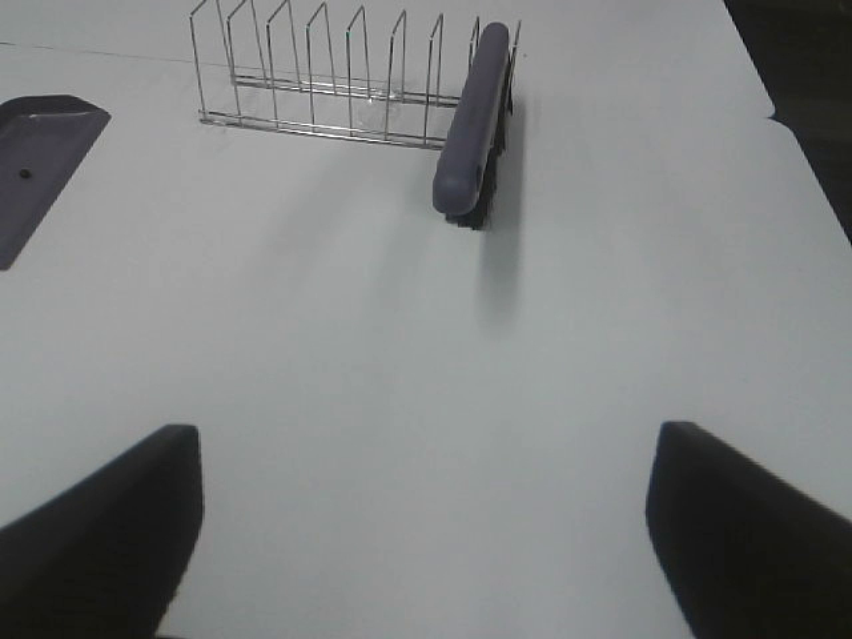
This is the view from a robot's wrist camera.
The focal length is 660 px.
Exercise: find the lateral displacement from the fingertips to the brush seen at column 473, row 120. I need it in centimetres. right 3.9 centimetres
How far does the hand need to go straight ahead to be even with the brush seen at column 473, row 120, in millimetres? approx. 361 millimetres
